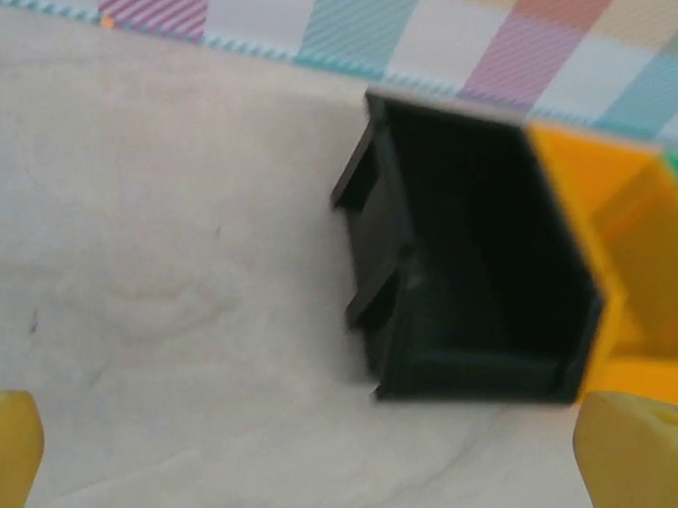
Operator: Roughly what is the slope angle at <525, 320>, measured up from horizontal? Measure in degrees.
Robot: 89
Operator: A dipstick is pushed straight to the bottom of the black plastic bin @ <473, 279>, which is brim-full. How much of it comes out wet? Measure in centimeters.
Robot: 7.7
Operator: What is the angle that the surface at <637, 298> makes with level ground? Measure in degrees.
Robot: 85
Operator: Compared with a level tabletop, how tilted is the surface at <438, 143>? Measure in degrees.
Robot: 83
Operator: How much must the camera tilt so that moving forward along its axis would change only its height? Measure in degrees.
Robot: 41
